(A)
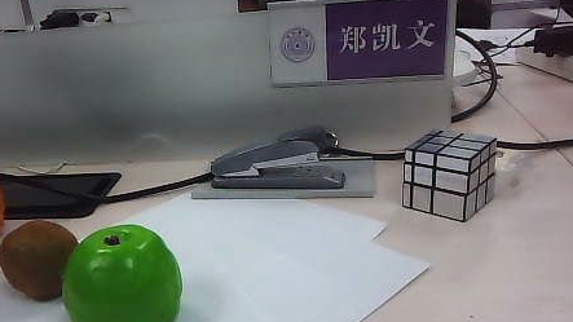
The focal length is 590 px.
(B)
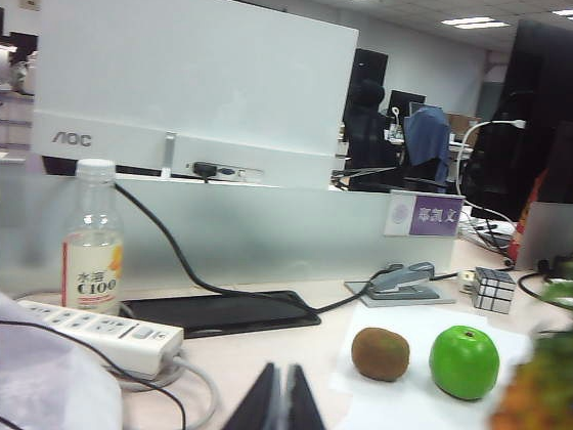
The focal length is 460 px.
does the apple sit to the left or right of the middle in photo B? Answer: right
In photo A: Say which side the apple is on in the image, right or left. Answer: left
